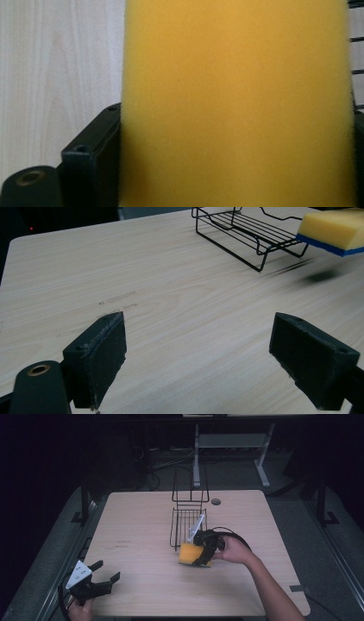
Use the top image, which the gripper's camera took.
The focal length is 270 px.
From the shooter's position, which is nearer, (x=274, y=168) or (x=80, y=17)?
(x=274, y=168)

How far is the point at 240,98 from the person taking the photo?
7.1 cm

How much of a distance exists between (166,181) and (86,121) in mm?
123

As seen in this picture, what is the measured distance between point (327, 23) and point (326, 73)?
0.045 ft

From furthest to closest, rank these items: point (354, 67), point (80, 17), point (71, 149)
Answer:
point (80, 17), point (354, 67), point (71, 149)

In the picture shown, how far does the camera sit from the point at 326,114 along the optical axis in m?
0.070

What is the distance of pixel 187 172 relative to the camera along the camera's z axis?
0.073 metres

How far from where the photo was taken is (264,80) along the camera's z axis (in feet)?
0.232

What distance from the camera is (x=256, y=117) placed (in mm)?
71

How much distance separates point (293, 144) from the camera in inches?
2.76

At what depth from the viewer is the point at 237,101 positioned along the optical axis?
7.1 centimetres

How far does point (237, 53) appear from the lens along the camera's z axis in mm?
71

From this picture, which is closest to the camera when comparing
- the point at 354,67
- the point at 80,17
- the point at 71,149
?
the point at 71,149

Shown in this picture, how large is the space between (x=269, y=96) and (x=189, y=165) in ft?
0.093

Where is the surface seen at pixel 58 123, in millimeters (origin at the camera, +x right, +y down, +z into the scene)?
(-82, 13, 185)

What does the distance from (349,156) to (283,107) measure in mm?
24

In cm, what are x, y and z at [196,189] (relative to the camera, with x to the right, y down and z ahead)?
(0.4, 2.3, 7.2)

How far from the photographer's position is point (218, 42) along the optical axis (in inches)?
2.83

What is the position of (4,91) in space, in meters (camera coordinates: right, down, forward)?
(-0.122, -0.008, 0.193)

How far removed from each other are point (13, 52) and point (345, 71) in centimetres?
20.8

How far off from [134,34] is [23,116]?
0.488 ft

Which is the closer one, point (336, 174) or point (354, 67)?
point (336, 174)

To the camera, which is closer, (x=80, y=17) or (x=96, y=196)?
(x=96, y=196)
